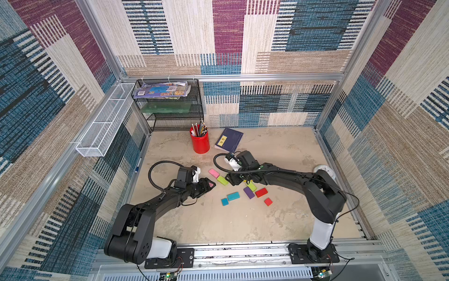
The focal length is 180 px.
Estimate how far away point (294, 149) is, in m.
1.123
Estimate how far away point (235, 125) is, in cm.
126.4
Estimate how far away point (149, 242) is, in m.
0.461
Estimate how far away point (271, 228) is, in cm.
82.9
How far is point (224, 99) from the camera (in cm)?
109.8
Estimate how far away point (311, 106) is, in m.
1.154
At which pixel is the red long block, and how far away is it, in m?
(263, 191), 0.936 m
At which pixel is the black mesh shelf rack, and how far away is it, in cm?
(164, 108), 95.3 cm
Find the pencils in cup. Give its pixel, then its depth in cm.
(200, 129), 104.7 cm
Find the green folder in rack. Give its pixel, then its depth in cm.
(149, 107), 101.7 cm
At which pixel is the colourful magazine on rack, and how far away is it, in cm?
(167, 90), 84.5 cm
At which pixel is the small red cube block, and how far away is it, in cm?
(267, 201), 90.8 cm
